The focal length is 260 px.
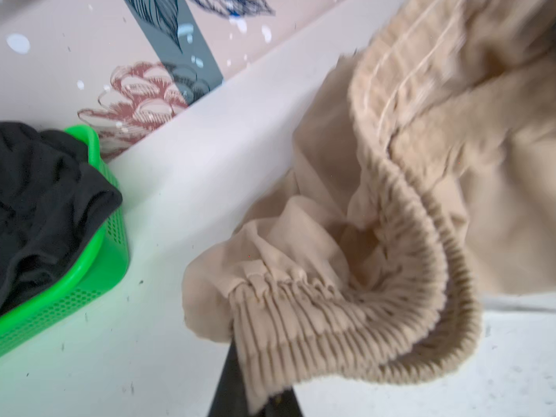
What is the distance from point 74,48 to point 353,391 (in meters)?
0.533

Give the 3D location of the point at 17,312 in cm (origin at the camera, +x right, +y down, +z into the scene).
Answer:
(-25.7, 9.6, 24.0)

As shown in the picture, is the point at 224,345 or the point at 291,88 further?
the point at 291,88

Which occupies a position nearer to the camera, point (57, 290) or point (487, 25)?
point (487, 25)

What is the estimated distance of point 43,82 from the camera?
1.170 ft

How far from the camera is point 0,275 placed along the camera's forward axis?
1.094 ft

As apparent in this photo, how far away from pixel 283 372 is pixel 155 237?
1.131 feet

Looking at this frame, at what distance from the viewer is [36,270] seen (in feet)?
0.763

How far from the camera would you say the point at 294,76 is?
1.491 ft

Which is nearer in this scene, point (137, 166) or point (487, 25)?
point (487, 25)

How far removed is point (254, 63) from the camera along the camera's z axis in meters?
0.501

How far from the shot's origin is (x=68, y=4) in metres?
0.321

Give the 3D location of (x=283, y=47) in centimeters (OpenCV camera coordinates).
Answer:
(0.8, -29.1, 50.0)

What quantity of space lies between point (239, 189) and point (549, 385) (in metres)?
0.329

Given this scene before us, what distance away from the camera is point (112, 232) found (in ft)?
1.063

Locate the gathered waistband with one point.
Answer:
[324, 310]

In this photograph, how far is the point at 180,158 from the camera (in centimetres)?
42.9

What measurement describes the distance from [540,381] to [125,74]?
59.1cm
